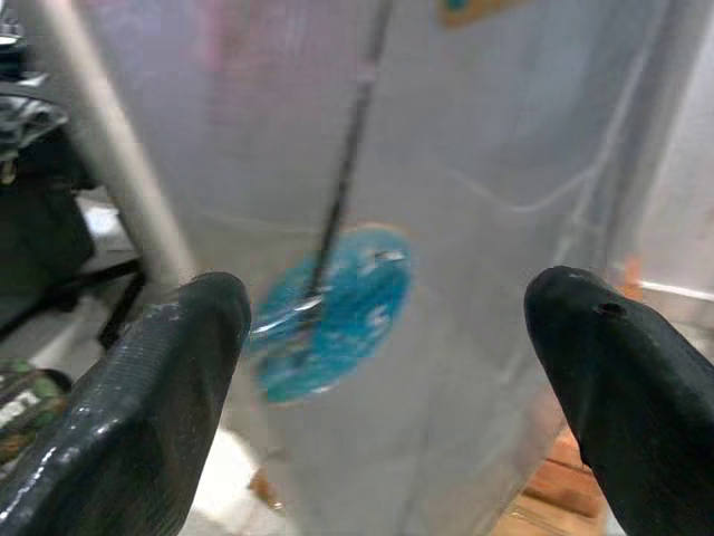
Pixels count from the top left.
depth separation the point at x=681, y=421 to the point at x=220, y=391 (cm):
2.7
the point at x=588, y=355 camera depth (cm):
7.6
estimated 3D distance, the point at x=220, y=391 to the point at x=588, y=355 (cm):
6.6
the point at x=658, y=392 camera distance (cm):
6.1
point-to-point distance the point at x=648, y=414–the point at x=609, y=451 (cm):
1.2
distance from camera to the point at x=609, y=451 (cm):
7.1
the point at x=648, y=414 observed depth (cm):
6.3
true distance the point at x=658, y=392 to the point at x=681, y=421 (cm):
0.5
